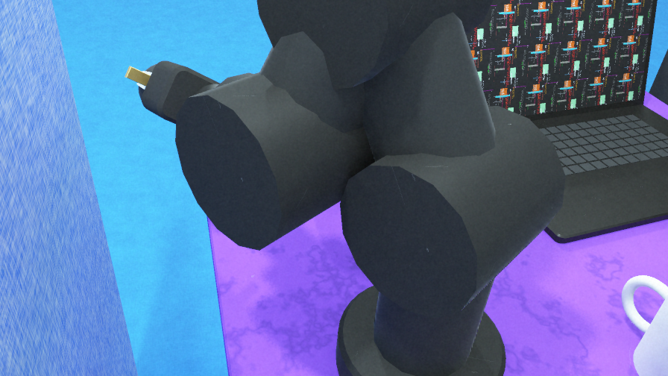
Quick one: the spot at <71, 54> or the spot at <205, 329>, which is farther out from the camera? spot at <71, 54>
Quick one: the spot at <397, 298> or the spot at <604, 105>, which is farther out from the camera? spot at <604, 105>
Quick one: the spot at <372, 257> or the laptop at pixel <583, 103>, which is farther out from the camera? laptop at pixel <583, 103>
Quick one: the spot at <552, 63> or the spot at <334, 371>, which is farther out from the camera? spot at <552, 63>
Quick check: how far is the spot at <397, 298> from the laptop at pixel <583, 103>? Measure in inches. 25.0
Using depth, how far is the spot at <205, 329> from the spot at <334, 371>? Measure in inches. 36.5
